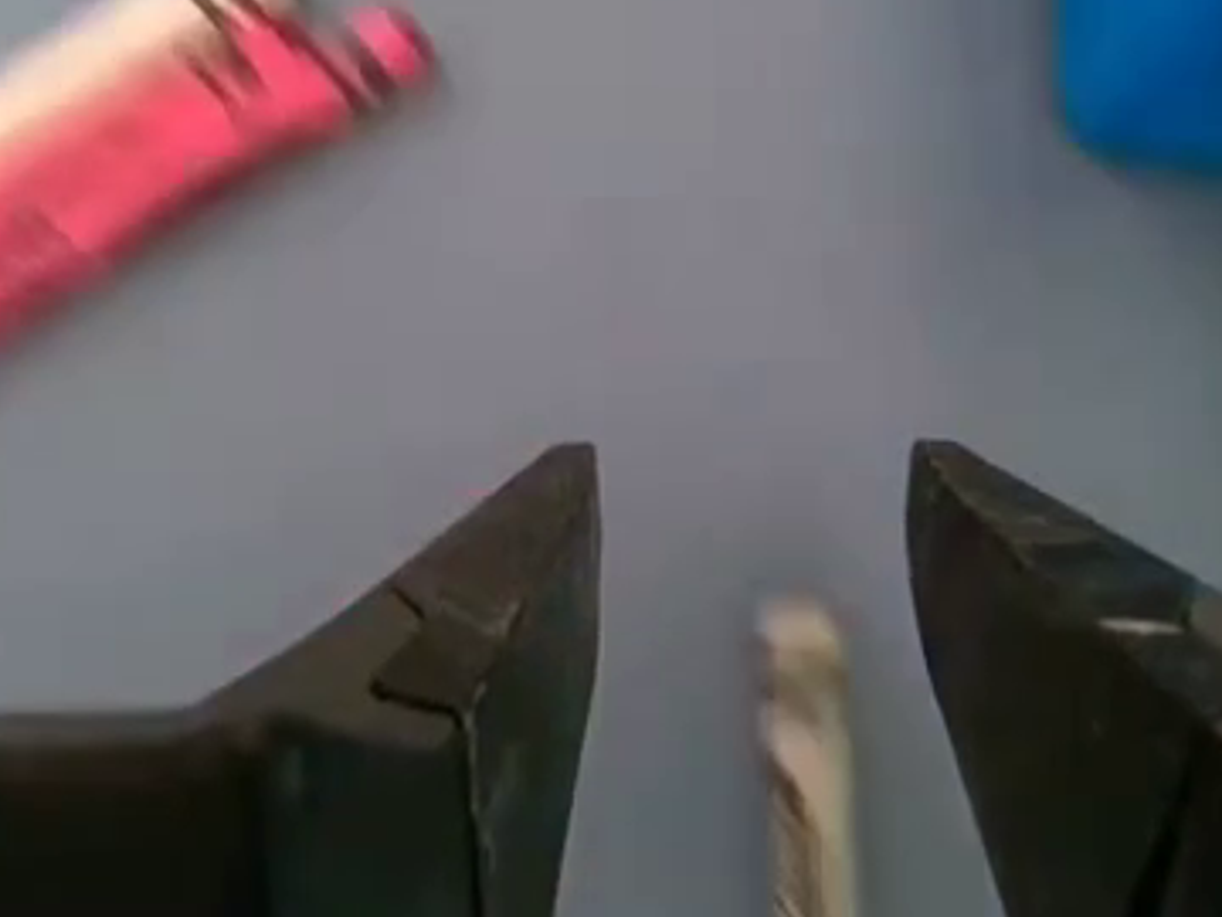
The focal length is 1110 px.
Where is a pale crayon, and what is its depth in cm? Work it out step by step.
Pixel: (802, 745)
Edges: (766, 764), (854, 761)
Apparent size = √((854 − 766)² + (764 − 761)²) = 88 px
Actual size ≈ 1.0 cm
Depth = focal length × actual size ÷ apparent size = 1110 × 1.0 ÷ 88 = 12.6 cm
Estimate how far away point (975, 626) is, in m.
0.089
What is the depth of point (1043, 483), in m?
0.140
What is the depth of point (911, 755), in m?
0.129
